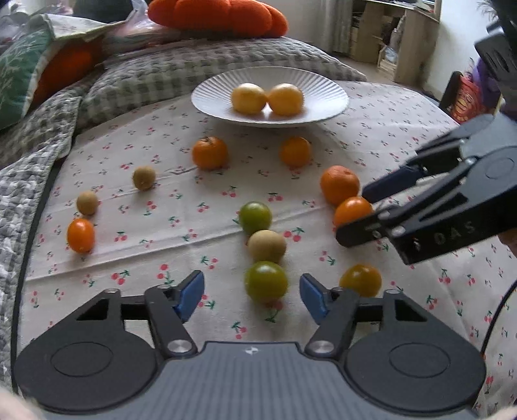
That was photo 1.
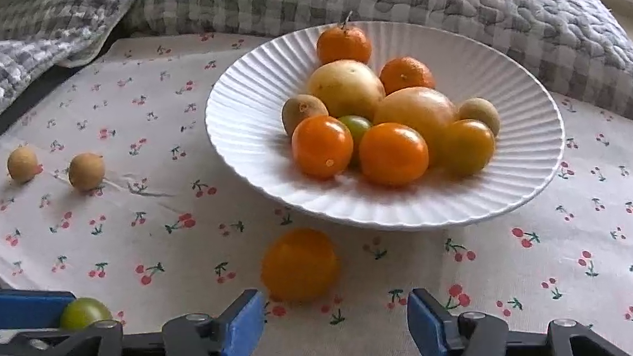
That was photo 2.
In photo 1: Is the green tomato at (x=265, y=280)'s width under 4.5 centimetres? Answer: Yes.
